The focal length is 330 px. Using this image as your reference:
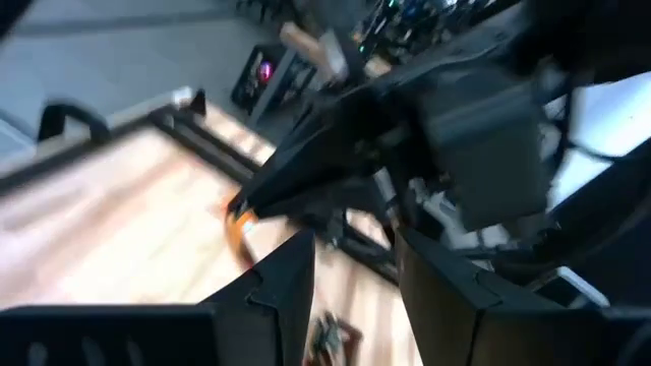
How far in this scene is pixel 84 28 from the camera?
7.276ft

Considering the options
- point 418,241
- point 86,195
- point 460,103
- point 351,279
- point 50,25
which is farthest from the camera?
point 50,25

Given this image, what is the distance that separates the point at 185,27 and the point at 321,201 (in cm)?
360.8

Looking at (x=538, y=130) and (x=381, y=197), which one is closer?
(x=538, y=130)

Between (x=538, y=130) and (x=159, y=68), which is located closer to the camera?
(x=538, y=130)

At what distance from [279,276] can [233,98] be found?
2711 millimetres

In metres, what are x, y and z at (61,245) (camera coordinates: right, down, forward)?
(-0.319, 0.071, 0.390)

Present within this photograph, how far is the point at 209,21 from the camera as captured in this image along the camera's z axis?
360.6 cm

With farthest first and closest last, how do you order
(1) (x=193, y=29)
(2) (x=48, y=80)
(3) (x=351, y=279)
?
(1) (x=193, y=29), (2) (x=48, y=80), (3) (x=351, y=279)

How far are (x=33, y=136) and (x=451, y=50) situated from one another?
1.831 m

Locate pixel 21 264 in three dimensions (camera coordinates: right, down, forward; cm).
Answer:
(-33.3, 8.5, 35.5)

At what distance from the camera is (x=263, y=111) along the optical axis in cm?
213.2

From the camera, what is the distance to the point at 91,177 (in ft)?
1.562

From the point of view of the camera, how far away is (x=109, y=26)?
2.409 metres

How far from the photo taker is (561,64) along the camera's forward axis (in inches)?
5.77

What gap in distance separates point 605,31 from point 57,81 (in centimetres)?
227.4

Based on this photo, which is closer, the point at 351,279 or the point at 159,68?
the point at 351,279

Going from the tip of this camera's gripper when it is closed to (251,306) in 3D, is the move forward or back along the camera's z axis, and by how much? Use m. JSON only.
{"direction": "back", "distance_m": 0.051}

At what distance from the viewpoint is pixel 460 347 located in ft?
0.215

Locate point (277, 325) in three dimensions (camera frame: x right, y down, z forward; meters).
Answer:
(-0.009, 0.025, 0.059)

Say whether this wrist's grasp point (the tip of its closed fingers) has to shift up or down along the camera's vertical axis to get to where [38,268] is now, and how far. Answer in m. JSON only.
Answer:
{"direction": "down", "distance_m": 0.072}

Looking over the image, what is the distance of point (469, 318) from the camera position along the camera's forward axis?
0.062 meters

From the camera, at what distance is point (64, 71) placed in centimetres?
181.1

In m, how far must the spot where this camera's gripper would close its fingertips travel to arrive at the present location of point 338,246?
0.574

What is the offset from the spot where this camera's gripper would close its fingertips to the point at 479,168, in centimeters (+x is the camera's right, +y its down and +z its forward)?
(4.6, -2.6, 1.1)

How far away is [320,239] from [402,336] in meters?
0.237
